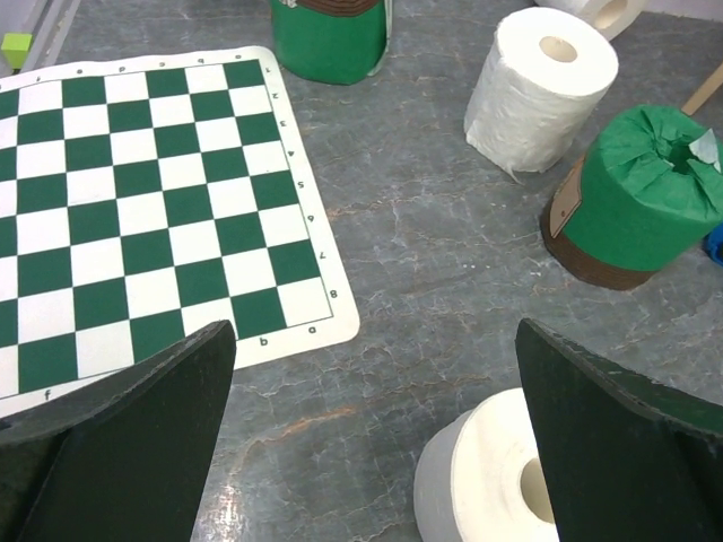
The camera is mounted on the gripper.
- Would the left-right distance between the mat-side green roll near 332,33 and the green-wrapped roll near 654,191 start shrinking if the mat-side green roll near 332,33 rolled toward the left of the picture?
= no
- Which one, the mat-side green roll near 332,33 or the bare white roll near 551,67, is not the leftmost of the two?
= the bare white roll
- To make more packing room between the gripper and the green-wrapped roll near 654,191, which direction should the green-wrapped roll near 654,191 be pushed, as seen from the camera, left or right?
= right
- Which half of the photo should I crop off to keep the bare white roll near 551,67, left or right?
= left
